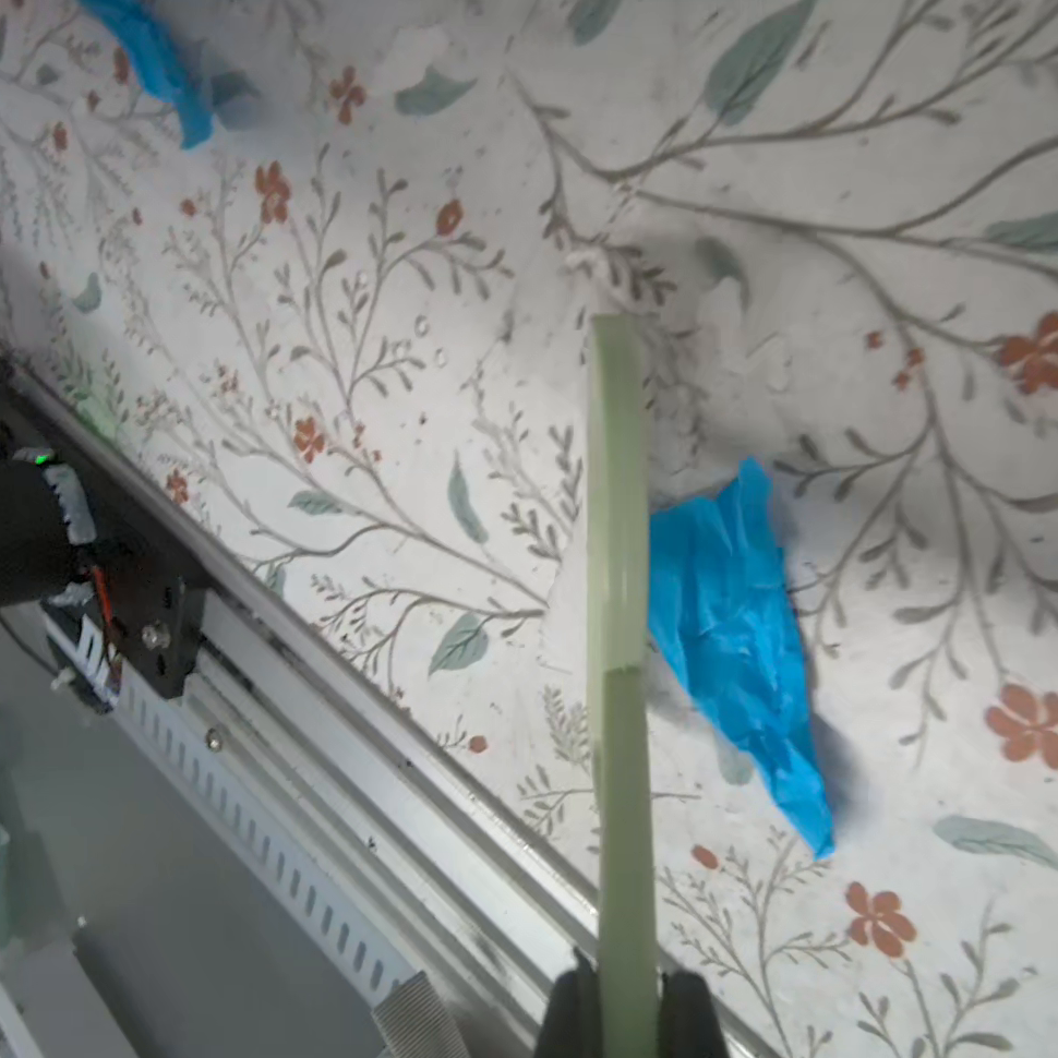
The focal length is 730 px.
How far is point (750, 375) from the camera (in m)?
0.180
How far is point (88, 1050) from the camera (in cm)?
44.1
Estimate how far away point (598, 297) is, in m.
0.197
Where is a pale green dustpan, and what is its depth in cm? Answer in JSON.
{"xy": [632, 869], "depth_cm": 9.8}
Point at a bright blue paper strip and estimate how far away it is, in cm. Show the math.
Position in the image: (725, 633)
Opposite edges: (678, 679), (803, 654)
Apparent size = sqrt((803 - 678)^2 + (679 - 654)^2) = 127 px
Real size ≈ 3.4 cm
Depth = focal length * real size / apparent size = 730 * 3.4 / 127 = 19.5 cm
